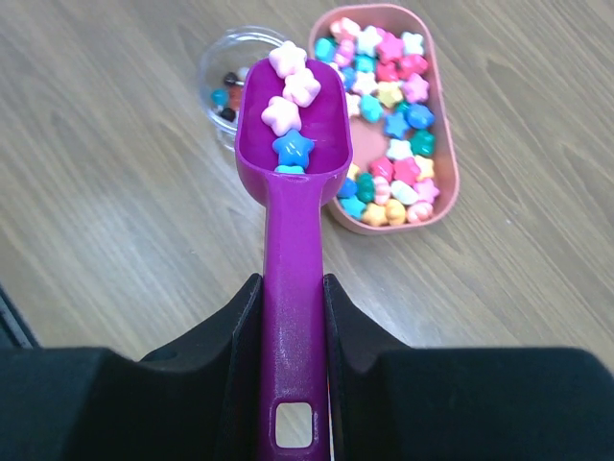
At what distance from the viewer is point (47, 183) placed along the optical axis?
31.5cm

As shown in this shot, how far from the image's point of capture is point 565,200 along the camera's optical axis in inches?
13.44

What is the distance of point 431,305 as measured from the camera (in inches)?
12.57

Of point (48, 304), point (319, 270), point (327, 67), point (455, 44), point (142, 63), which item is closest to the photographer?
point (319, 270)

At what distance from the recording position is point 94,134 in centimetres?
32.4

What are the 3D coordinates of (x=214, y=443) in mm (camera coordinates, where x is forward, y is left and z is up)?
(69, 18, -39)

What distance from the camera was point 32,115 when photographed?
32.3cm

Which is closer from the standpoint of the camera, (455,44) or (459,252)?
(459,252)

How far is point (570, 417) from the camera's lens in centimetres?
3.0

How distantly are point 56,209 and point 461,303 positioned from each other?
1.155ft

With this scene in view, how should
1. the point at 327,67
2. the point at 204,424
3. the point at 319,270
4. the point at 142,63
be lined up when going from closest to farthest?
the point at 204,424
the point at 319,270
the point at 327,67
the point at 142,63

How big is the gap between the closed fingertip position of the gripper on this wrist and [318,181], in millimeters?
42

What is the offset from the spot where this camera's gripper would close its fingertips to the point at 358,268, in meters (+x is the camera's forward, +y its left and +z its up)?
(0.171, -0.047, -0.011)

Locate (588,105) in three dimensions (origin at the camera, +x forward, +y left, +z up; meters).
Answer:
(0.357, -0.268, 0.122)

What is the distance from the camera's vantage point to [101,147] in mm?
322

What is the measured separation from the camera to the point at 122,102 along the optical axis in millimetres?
330

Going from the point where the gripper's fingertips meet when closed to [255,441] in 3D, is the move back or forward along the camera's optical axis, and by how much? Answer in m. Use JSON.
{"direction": "back", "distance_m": 0.044}

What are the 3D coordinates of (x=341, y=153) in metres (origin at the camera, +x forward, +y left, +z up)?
(0.192, -0.016, 0.040)

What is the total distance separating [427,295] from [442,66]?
214mm

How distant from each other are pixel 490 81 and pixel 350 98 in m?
0.14

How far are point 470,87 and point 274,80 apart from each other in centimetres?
22.0

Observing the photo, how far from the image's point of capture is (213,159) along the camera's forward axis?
0.33 m

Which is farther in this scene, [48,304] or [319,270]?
[48,304]

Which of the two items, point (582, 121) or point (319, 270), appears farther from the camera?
point (582, 121)

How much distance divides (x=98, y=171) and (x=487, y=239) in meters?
0.34

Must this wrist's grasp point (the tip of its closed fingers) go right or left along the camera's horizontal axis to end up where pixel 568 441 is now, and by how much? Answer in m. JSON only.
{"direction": "right", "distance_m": 0.027}

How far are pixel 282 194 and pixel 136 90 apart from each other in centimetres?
25.8
